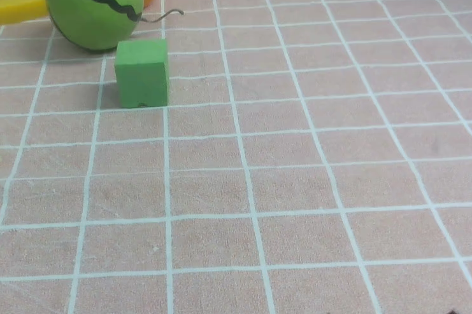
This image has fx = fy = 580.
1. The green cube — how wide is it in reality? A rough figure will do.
37 mm
